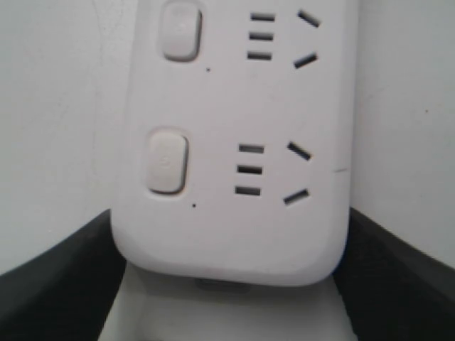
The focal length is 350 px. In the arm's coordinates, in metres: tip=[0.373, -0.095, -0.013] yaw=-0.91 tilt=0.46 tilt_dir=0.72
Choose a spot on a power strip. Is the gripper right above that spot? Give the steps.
Power strip: at (234, 178)
Going straight down, the gripper lands at: (231, 247)
Gap right in the image ≈ 0.001 m
Gap up in the image ≈ 0.023 m
Image right, in the arm's axes = (cos(yaw), sin(yaw)) = (cos(-0.91), sin(-0.91)) = (0.614, -0.790)
Image up, in the arm's axes = (-sin(yaw), cos(yaw)) = (0.790, 0.614)
Move = gap right × image right + gap up × image up = 0.001 × (0.614, -0.790) + 0.023 × (0.790, 0.614) = (0.019, 0.013) m
Target = tip + move = (0.373, -0.095) + (0.019, 0.013) = (0.392, -0.082) m
Distance to move = √(0.019² + 0.013²) = 0.023 m
Lined up (within 0.02 m)? 0.023 ≥ 0.02, so no
